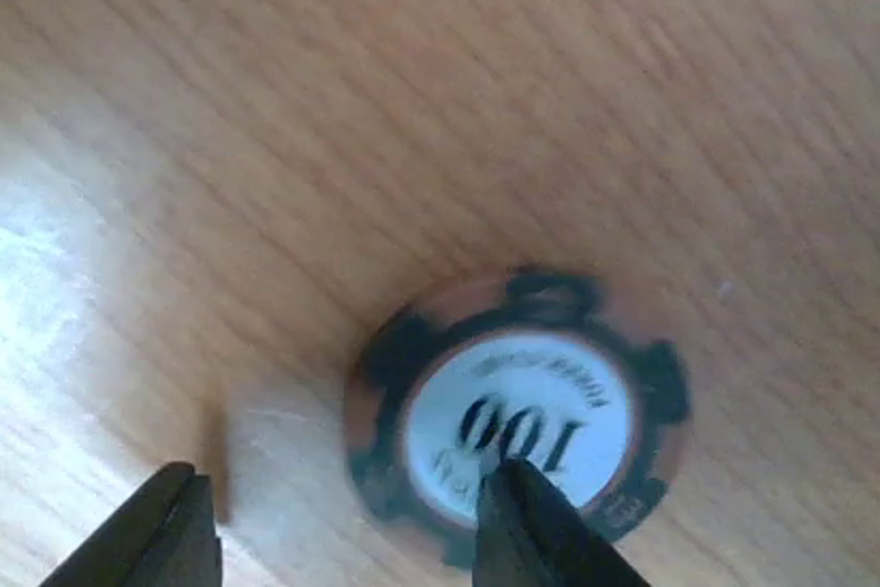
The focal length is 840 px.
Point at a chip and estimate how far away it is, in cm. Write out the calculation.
Position in the image: (498, 366)
Edge pixels: (346, 444), (686, 381)
Apparent span = √((686 − 346)² + (444 − 381)²) = 346 px
Physical span ≈ 4.0 cm
Depth = focal length × physical span ÷ apparent span = 840 × 4.0 ÷ 346 = 9.7 cm
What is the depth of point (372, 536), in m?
0.103
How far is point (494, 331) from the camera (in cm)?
9.2
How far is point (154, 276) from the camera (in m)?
0.092
